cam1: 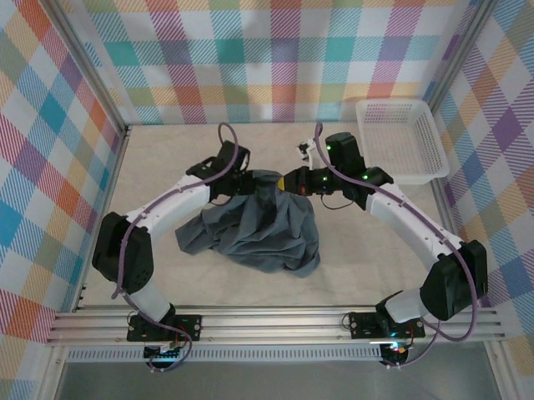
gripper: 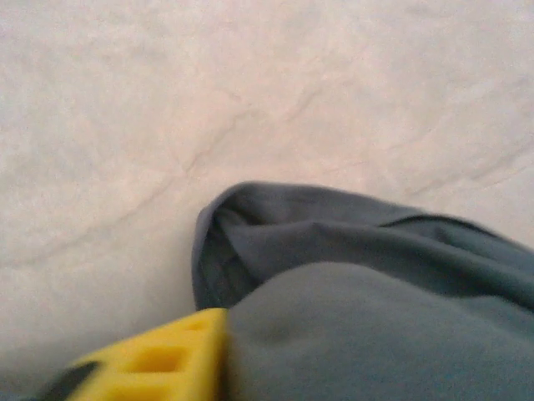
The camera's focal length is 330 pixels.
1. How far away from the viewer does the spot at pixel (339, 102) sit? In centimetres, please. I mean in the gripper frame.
25.6 cm.
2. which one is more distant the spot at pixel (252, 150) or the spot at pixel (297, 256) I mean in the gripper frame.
The spot at pixel (252, 150).
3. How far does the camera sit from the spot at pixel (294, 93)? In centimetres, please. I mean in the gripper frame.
24.9 cm.
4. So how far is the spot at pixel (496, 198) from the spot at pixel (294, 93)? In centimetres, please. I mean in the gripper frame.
19.6 cm.
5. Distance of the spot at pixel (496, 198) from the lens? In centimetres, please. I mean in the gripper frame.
27.9 cm.
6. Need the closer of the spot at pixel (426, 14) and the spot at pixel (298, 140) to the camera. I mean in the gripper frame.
The spot at pixel (298, 140).
